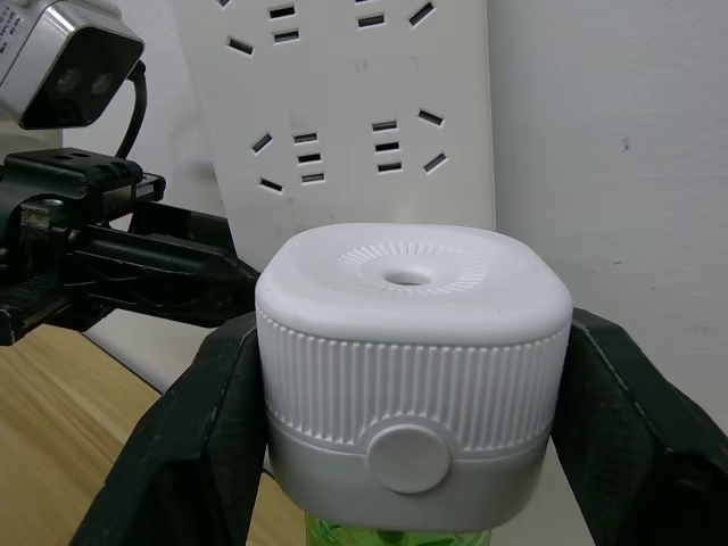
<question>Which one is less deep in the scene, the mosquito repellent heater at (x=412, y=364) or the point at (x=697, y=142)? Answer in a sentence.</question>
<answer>When the mosquito repellent heater at (x=412, y=364) and the point at (x=697, y=142) are compared by distance to the camera, the closer is the mosquito repellent heater at (x=412, y=364).</answer>
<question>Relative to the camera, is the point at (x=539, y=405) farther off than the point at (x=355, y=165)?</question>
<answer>no</answer>
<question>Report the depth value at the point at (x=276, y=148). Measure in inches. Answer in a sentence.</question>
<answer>The camera is separated from the point at (x=276, y=148) by 5.0 inches.</answer>
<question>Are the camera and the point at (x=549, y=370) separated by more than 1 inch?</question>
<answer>yes</answer>
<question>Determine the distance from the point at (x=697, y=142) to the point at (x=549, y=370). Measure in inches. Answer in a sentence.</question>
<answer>Going straight from the point at (x=697, y=142) to the point at (x=549, y=370) covers 4.1 inches.</answer>
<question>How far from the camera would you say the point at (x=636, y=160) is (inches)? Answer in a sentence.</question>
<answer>The estimated depth of the point at (x=636, y=160) from the camera is 5.5 inches.</answer>
